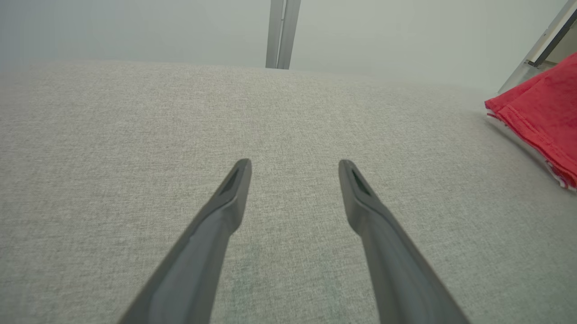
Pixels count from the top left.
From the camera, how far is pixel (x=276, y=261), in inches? 5.4 in
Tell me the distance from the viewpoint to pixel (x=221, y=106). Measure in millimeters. 245 mm
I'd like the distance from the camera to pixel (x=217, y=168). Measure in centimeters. 18.0 cm
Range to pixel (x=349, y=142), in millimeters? 232 mm
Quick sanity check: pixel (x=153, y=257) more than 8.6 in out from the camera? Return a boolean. false
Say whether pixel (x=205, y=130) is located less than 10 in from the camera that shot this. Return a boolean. true
